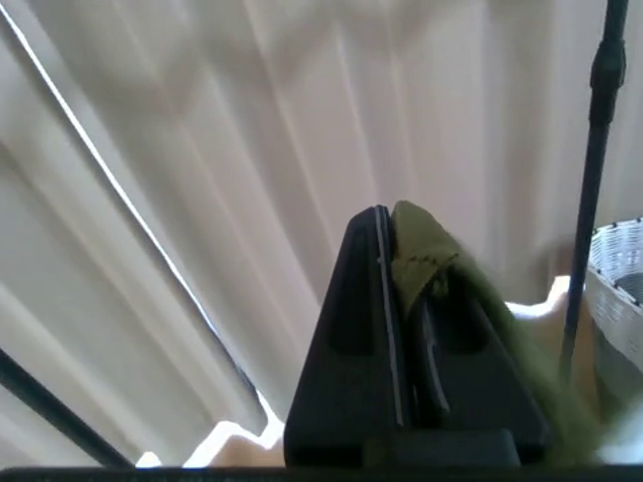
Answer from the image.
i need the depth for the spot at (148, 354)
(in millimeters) Roughly 882 mm
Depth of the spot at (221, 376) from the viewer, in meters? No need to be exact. Roughly 0.93 m
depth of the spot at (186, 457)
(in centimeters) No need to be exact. Roughly 105 cm
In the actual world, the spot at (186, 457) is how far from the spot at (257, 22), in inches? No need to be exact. Roughly 38 in
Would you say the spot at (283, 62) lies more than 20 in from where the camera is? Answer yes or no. Yes
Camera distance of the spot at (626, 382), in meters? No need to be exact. Roughly 0.72 m
